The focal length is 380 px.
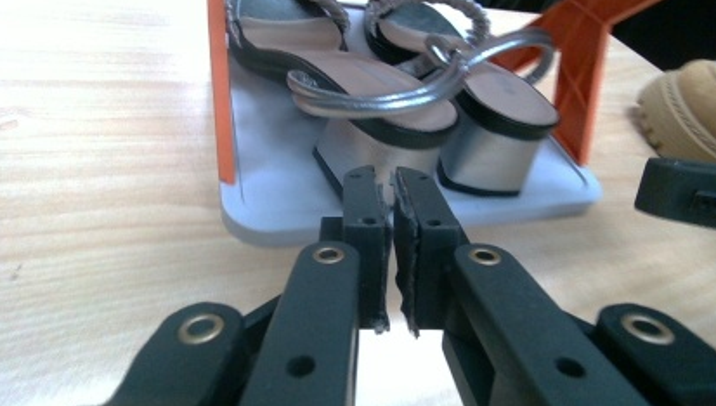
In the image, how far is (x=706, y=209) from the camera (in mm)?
149

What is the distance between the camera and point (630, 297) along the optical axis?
0.21 metres

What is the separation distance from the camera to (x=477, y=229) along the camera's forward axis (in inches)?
8.39

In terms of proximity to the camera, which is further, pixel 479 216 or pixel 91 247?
pixel 479 216

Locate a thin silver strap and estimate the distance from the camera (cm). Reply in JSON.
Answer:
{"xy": [401, 98], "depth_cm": 13.2}

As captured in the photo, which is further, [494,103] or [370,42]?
[370,42]

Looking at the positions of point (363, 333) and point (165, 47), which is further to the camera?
point (165, 47)

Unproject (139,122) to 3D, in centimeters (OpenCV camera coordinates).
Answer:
(-12.1, -4.5, 20.7)

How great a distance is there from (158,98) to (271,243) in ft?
0.41

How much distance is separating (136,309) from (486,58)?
0.625 feet

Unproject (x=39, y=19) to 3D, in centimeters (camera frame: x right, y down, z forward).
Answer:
(-21.0, -12.0, 24.6)

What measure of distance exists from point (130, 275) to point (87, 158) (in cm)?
7.3

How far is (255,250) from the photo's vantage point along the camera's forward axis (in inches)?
6.78

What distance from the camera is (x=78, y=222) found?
161 millimetres

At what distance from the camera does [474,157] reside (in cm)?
19.8

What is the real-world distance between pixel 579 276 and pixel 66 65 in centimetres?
32.4

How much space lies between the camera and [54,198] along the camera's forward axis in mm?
165

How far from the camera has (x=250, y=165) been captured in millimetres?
192
